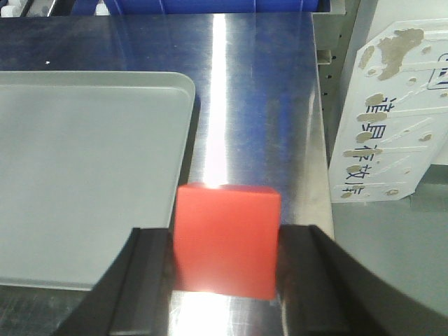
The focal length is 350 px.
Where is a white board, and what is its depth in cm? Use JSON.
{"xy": [392, 113], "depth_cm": 84.7}
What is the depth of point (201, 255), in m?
0.105
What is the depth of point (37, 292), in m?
0.281
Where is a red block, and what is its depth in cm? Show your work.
Location: (225, 241)
Edge pixels: (222, 294), (229, 186)
Size in pixels = sqrt((229 - 222)**2 + (294 - 186)**2) = 108 px
Actual size ~ 3.3 cm
Depth = focal length * actual size / size in pixels = 350 * 3.3 / 108 = 10.7 cm
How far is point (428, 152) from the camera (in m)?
0.954
